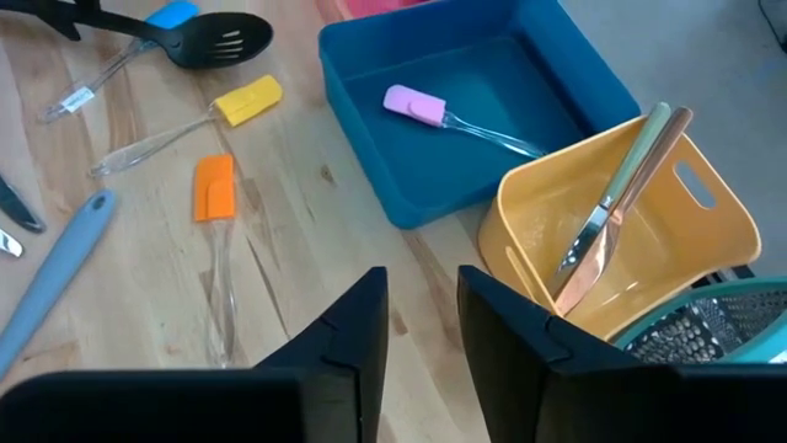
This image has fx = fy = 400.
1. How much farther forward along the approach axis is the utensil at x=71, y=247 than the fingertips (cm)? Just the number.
16.8
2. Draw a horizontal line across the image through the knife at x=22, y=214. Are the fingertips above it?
No
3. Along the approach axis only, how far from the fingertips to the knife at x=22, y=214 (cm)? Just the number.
18.6
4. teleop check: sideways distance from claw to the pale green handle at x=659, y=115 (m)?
0.216 right
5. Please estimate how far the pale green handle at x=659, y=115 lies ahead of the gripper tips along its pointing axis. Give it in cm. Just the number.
25.0
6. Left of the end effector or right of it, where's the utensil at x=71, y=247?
left
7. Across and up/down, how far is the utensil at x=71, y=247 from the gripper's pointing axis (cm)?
24.6 left; 6.7 down
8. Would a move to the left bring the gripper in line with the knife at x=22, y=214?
Yes
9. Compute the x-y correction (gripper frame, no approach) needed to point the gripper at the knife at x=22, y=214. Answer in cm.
29.1 left; 4.7 down
